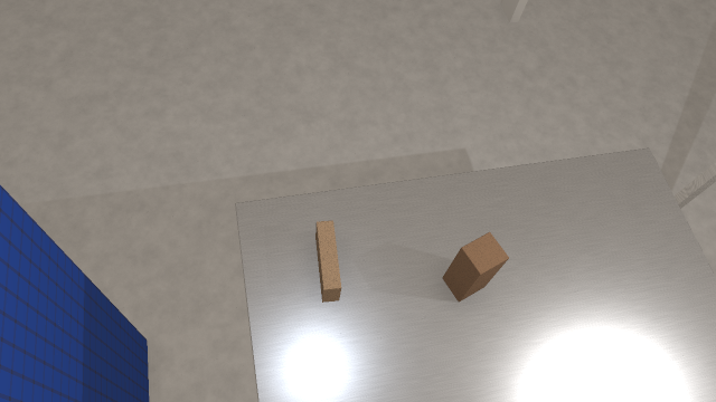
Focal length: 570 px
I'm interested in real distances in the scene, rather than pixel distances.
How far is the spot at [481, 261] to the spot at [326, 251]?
27 cm

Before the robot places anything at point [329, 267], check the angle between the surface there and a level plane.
0°

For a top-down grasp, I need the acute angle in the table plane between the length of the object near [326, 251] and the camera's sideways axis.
83°

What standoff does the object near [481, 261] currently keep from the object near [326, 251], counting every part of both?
20 cm

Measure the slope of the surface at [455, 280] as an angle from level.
90°

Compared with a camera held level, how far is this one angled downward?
62°

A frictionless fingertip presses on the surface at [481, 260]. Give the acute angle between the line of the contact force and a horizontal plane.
90°

